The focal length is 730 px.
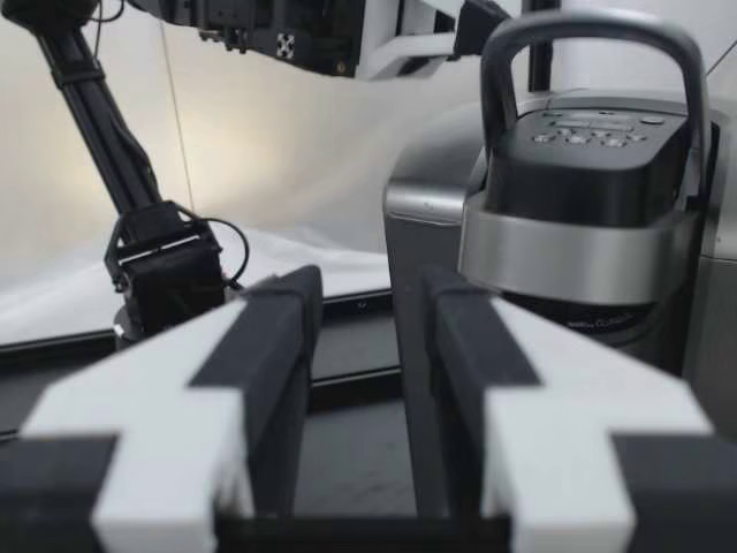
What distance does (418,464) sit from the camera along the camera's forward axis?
514mm

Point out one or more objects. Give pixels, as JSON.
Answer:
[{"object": "closed machine", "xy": [599, 207]}]

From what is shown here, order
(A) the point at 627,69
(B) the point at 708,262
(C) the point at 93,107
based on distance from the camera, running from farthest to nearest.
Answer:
(A) the point at 627,69 > (C) the point at 93,107 > (B) the point at 708,262

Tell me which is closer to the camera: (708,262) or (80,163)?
(708,262)

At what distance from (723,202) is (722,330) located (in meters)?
0.06

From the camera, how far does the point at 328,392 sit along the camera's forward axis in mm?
728

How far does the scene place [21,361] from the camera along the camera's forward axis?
818mm

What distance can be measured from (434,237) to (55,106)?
28.13 inches

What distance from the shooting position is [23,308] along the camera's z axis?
91.9 centimetres

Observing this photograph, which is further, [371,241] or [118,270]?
[371,241]

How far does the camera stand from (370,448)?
26.12 inches

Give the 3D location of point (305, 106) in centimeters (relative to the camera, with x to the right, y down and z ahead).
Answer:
(-8.0, -24.8, 100.7)

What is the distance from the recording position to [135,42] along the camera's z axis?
38.69 inches

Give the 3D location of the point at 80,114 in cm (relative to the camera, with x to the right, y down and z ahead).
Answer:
(-24.3, -14.8, 62.7)

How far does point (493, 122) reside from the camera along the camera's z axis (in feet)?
1.00

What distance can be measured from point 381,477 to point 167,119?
0.63m

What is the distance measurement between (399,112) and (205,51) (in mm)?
273

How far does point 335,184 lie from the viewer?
104.5cm
